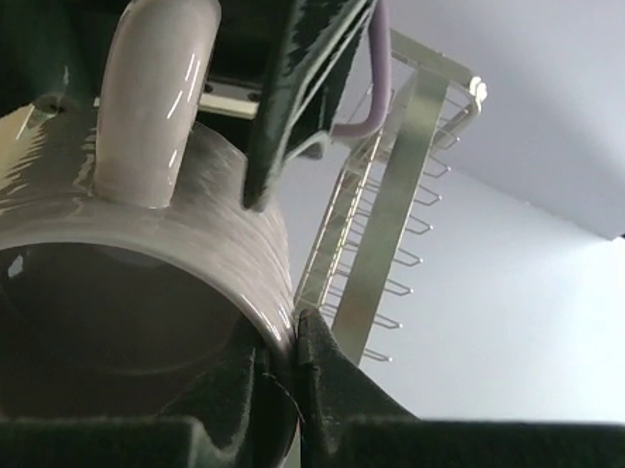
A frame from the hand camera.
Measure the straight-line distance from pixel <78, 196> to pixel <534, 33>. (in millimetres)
Somewhere around 797 mm.
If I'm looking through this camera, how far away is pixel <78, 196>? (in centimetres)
I'd say 10.6 cm.
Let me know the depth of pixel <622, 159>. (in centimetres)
89.9 cm from the camera.
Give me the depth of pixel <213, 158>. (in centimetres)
I'd estimate 13.8 cm.
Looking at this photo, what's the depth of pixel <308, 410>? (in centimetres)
I'd estimate 8.0 cm.
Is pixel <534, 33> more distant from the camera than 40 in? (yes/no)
no
